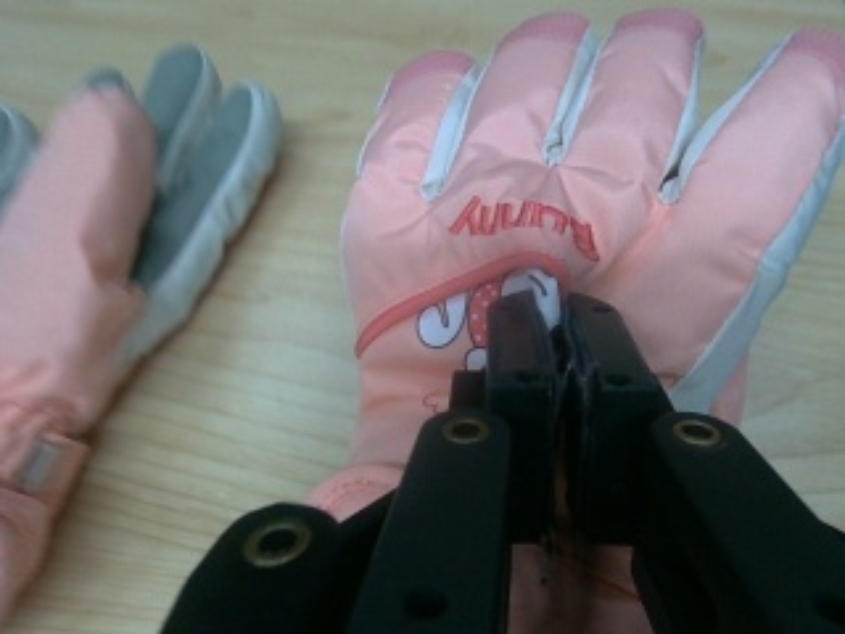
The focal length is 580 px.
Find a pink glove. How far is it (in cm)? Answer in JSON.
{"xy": [547, 183], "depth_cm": 13.3}
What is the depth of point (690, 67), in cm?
14.7
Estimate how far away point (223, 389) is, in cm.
18.7
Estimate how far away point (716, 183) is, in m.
0.126
